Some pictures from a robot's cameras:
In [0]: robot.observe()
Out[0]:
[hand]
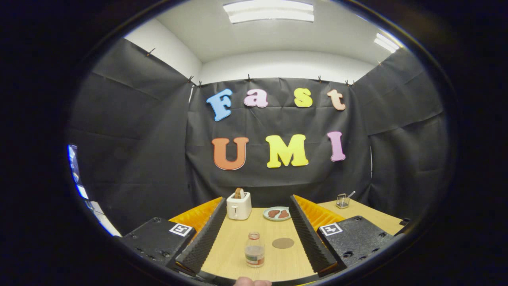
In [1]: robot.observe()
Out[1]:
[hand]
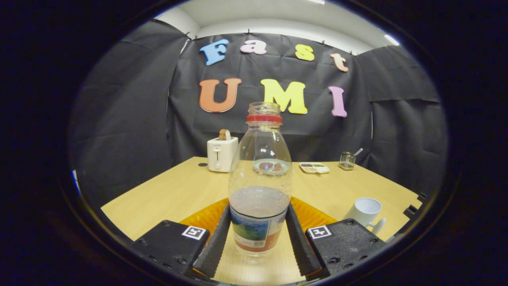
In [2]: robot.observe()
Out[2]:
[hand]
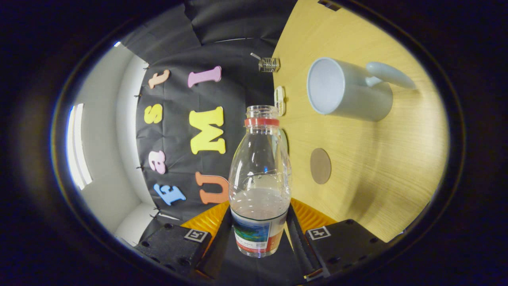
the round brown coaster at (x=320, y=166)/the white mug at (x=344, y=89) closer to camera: white mug
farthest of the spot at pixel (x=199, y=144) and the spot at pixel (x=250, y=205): spot at pixel (x=199, y=144)
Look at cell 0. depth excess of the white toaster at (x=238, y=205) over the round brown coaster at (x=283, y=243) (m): 0.238
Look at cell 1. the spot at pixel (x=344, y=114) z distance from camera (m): 0.837
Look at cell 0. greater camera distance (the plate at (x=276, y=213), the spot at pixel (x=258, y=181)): spot at pixel (x=258, y=181)
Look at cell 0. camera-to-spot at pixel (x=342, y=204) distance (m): 0.663
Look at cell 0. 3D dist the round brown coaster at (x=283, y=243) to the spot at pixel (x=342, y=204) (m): 0.527
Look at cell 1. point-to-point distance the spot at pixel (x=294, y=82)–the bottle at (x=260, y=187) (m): 0.949
